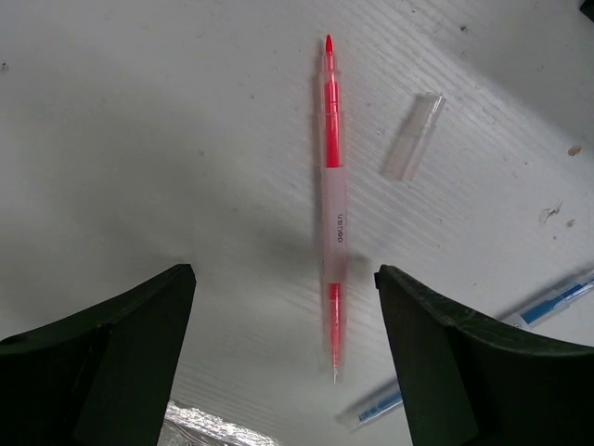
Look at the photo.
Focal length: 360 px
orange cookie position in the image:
Not in this picture
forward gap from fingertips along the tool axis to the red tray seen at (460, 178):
Not found
